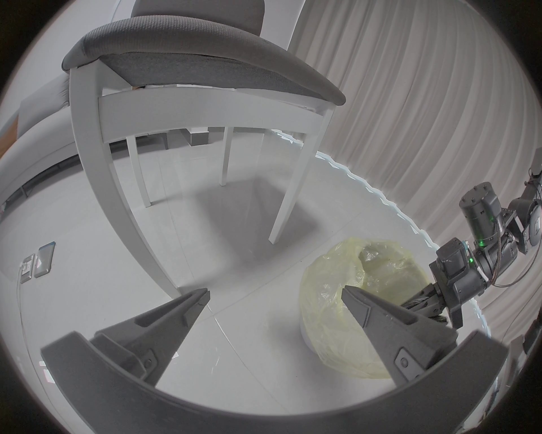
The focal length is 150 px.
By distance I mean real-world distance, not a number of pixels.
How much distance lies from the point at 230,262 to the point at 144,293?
24.9 centimetres

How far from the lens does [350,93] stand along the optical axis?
3.407 feet

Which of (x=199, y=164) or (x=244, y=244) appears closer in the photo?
(x=244, y=244)

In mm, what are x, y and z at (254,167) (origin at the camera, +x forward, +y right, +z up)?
(868, -105, 311)

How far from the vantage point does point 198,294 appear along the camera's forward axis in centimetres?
8.2

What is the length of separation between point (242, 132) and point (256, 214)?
130.8 centimetres

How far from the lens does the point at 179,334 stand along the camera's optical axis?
0.185ft

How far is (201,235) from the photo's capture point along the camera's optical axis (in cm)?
44.1

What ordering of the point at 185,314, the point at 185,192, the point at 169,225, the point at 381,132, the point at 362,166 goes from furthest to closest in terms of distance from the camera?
the point at 362,166
the point at 381,132
the point at 185,192
the point at 169,225
the point at 185,314

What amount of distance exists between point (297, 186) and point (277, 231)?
163 mm

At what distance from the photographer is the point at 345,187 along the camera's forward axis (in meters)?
1.042

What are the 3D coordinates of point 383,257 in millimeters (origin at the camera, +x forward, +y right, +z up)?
(258, 235, -82)

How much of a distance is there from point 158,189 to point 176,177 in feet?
0.383

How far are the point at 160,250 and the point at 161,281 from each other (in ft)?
0.617

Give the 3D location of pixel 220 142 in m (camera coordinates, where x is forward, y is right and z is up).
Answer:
(1.066, -0.416, 0.613)

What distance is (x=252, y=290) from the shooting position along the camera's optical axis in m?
0.363

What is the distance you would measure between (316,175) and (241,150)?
23.19 inches

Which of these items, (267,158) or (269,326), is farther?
(267,158)

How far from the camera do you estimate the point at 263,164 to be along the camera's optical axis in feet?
3.040

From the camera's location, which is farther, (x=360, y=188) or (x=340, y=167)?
(x=340, y=167)

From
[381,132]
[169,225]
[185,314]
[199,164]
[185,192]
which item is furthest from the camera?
[381,132]

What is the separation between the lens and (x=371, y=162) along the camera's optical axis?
1.156 metres

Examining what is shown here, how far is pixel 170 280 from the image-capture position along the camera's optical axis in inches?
10.03
